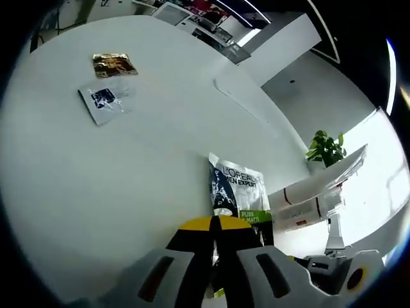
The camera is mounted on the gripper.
**Question:** Give the depth of the point at (300, 100) relative to the camera. Roughly is fine.
**Answer:** 225 centimetres

**Question:** Need the farther of the point at (130, 216) and the point at (278, 198) from the camera.
**Answer:** the point at (278, 198)

**Question:** Checking: how far is the round white table at pixel (96, 185) from my camera right now? Roughly is fine.
**Answer:** 7 centimetres

